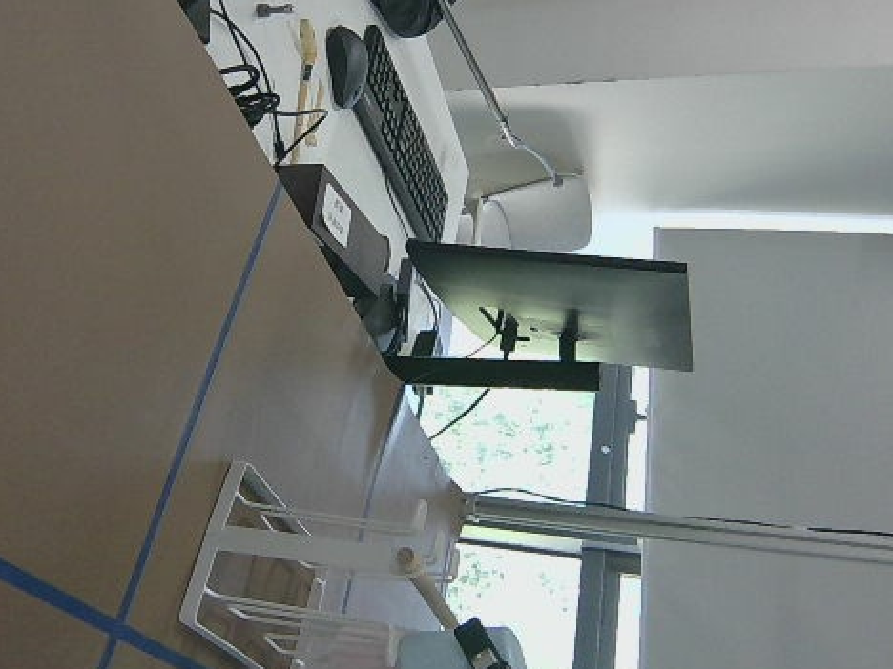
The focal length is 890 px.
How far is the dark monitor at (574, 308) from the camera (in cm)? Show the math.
Actual span ~ 31.3 cm
Edges: (441, 297), (690, 318)
Span in the image = sqrt((690 - 441)**2 + (318 - 297)**2) = 250 px
Distance from the camera = focal length * actual span / span in the image = 890 * 31.3 / 250 = 111.4 cm
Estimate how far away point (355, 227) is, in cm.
109.1
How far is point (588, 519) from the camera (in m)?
1.310
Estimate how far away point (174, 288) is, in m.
0.664
